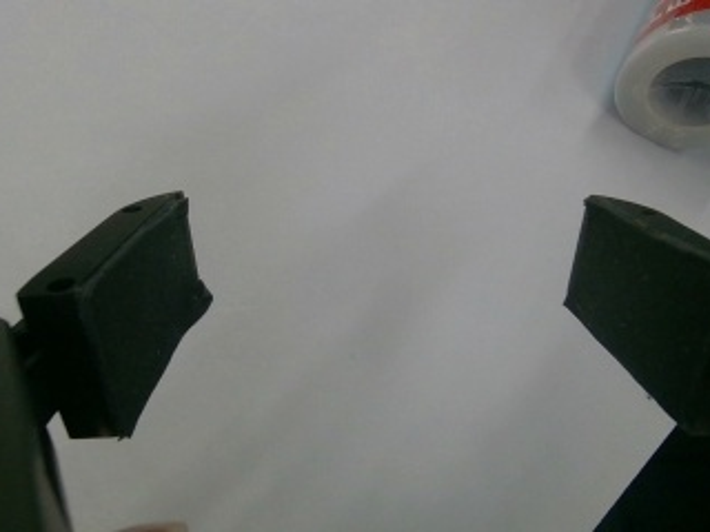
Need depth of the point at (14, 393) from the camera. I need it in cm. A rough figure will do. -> 6
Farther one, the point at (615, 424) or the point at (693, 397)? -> point at (615, 424)
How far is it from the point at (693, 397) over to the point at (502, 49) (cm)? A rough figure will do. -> 21
